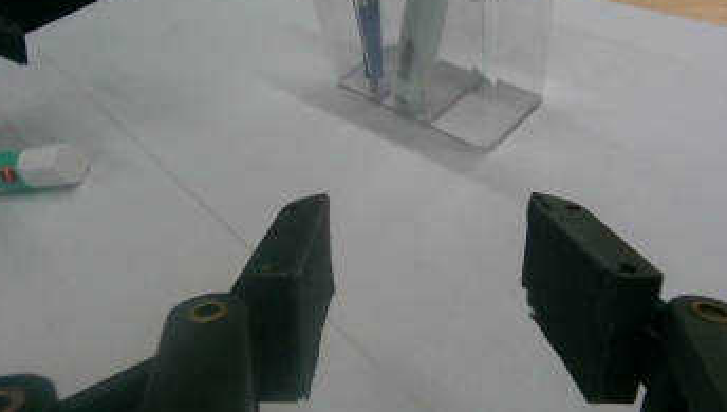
How much deeper does the point at 341,366 sit in the image than the point at 594,311?
=> 0.111 meters
How much distance separates the camera from the point at 218,91?
=> 0.342 meters
From the camera, how far is the point at 706,252?
=> 0.183 meters
Length of the straight line joining the point at 218,91 and the point at 11,282?
=> 0.173 meters
Depth check: is the point at 11,282 in front of the point at 110,87 from the camera's point of view? True or false?
=> True
Let me know the depth of the point at 351,138.
=> 0.275 meters
